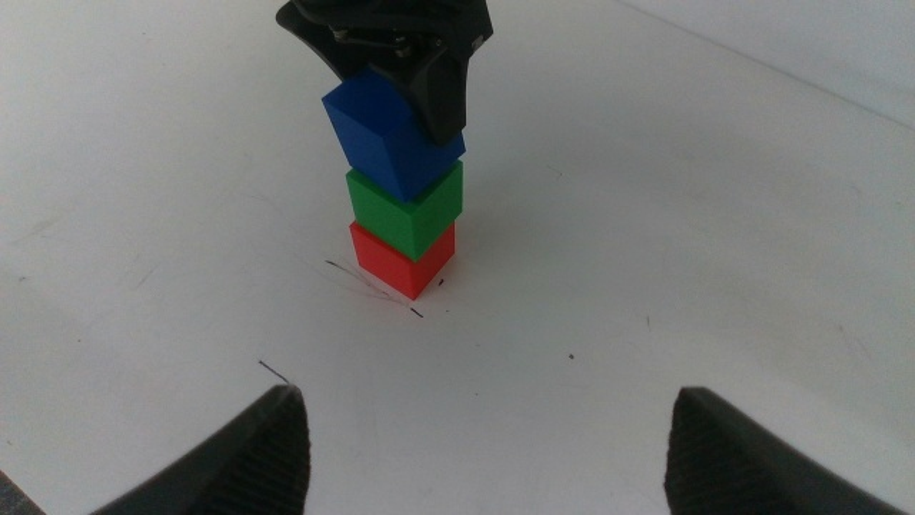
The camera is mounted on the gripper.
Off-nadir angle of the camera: 34 degrees
